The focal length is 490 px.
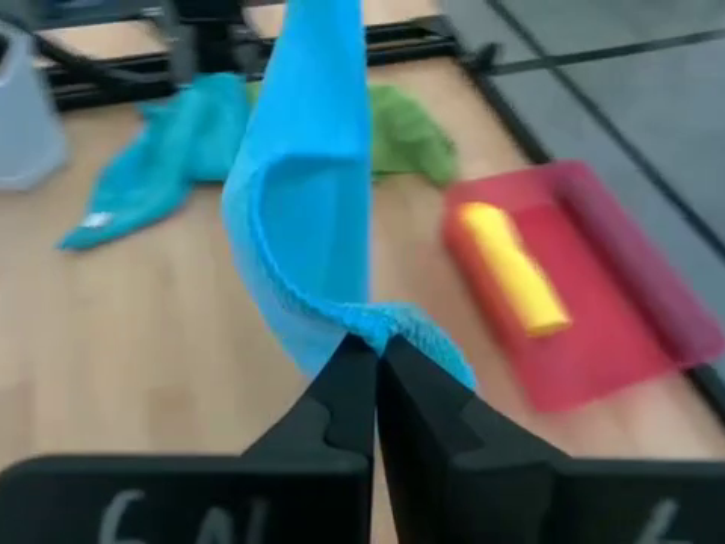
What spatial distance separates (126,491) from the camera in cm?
3.4

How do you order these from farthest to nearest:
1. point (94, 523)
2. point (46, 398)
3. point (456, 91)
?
point (456, 91), point (46, 398), point (94, 523)

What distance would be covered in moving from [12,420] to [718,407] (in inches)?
26.60

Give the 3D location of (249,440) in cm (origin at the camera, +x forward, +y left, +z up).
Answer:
(43.8, 10.2, -15.2)

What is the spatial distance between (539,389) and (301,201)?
0.406 m

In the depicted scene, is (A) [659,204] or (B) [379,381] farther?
(A) [659,204]

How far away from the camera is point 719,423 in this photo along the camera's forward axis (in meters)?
0.506

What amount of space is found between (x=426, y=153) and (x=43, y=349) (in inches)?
18.77

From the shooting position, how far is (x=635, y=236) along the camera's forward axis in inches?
21.93

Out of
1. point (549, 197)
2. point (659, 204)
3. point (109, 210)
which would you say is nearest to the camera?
point (109, 210)

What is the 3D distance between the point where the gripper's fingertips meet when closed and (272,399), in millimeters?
376

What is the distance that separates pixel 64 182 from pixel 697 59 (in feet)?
10.012

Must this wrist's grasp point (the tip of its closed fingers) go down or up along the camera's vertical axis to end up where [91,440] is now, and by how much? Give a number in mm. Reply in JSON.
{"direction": "down", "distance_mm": 133}

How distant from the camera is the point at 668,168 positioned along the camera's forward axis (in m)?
2.121

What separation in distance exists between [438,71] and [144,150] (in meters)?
0.454

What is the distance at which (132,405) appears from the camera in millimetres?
440

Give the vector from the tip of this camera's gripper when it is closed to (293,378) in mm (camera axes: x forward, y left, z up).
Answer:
(365, 71, -86)

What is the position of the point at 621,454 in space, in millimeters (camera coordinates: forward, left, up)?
(477, -244, -172)

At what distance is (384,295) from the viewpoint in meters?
0.535

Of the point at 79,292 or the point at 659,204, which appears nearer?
the point at 79,292

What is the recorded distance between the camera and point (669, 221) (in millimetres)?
1970

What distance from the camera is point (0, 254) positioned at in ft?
1.652

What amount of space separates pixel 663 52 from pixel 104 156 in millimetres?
2912

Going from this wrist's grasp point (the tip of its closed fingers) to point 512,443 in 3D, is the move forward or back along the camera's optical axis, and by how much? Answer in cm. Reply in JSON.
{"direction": "back", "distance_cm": 4.9}

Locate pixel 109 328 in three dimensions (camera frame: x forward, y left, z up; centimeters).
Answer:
(47.6, 25.5, -5.7)

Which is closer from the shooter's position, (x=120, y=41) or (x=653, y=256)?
(x=653, y=256)

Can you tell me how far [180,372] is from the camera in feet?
1.517
